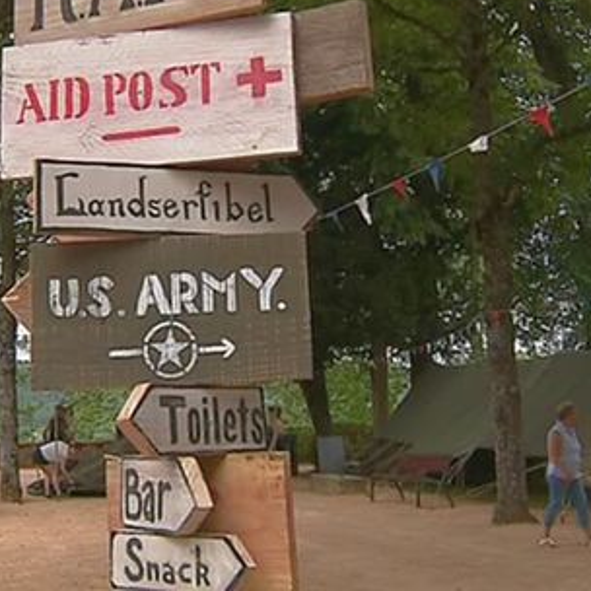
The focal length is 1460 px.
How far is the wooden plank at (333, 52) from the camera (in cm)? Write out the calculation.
Opposite edges: (333, 3), (333, 100)
Real size: about 31.4 cm
Size in pixels = 100 - 3 = 97 px
Distance from the camera = focal length * real size / size in pixels = 1460 * 31.4 / 97 = 472.6 cm
